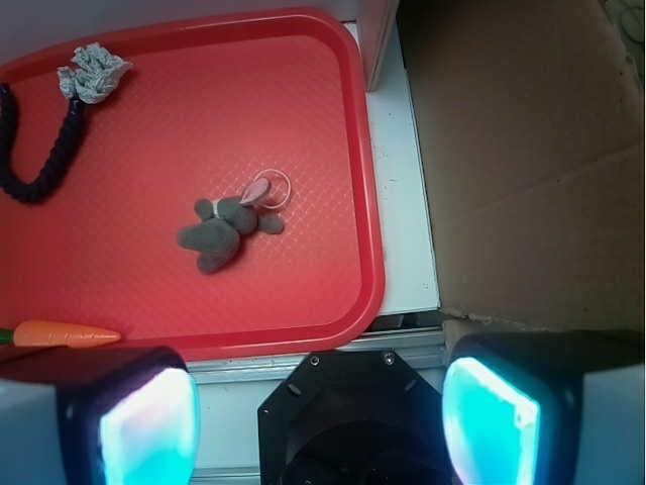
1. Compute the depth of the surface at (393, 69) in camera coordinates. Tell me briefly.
About 30.6 cm.
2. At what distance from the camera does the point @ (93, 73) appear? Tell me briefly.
Its depth is about 28.7 cm.
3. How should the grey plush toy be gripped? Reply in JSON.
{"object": "grey plush toy", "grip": "close gently around the body", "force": "low", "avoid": "pulling on the thin loop"}
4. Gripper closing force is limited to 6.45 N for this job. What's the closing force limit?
6.45 N
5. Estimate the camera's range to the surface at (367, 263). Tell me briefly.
28.4 cm or so.
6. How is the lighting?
Dim overall, with bright glare at the bottom
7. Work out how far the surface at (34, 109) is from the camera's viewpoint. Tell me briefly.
Depth: 30.8 cm.
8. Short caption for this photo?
Plush toy, carrot and dark cord on a red tray
